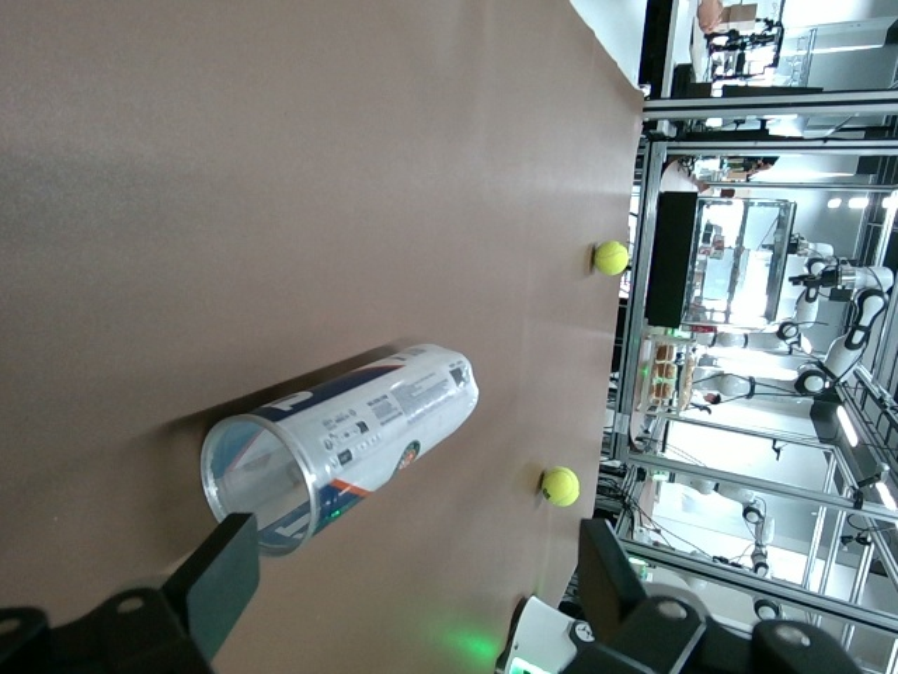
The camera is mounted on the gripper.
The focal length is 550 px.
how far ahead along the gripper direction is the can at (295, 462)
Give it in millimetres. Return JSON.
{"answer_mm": 121}
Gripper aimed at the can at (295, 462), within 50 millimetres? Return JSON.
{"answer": false}
